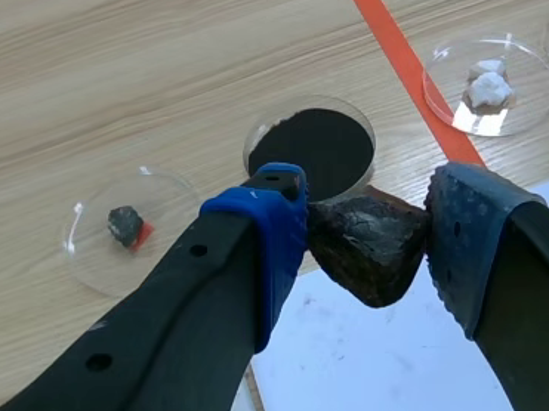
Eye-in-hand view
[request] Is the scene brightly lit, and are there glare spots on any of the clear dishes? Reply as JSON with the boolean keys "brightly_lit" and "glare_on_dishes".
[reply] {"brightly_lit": true, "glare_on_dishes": true}
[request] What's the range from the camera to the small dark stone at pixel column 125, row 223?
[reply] About 36.4 centimetres.
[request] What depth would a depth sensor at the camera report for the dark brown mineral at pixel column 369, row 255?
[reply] About 13.8 centimetres.
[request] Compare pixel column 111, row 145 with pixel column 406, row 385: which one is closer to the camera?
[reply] Pixel column 406, row 385.
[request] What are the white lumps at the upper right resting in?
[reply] The white lumps are in a clear round dish.
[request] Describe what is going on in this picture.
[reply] A gripper with blue-tipped fingers is holding a dark, shiny rock above a light wood-grain surface. Around it are round dishes: one with black material, one with white lumps, and one with a small dark lump beside something red. An orange-red strip runs across the surface, and a white sheet lies below the held rock.
